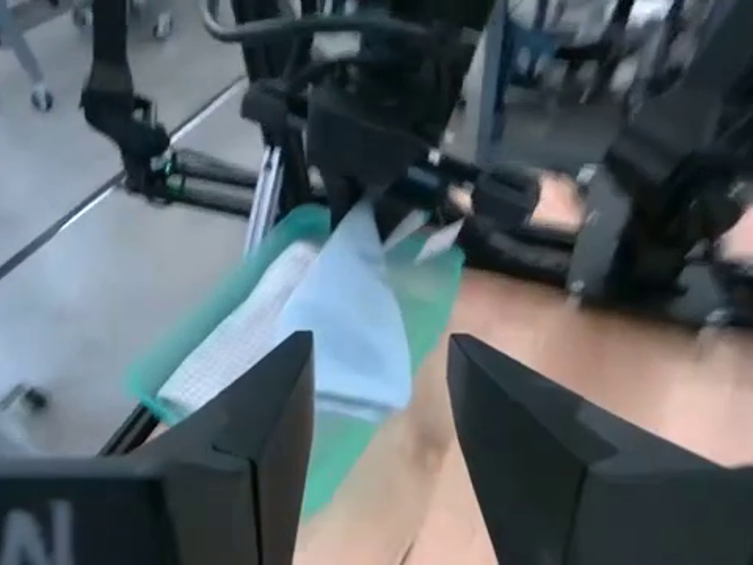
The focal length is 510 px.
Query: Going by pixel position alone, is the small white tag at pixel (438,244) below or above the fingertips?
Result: Above.
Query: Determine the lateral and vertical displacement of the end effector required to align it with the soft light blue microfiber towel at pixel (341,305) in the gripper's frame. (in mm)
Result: 6 mm left, 63 mm down.
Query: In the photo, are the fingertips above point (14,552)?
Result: Yep.
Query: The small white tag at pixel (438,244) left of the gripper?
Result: Nope.
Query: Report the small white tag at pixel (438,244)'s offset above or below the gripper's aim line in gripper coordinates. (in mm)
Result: 56 mm down.
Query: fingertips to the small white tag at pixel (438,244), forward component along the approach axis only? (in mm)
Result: About 290 mm.
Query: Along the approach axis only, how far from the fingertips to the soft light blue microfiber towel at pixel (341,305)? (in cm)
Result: About 18.5 cm.
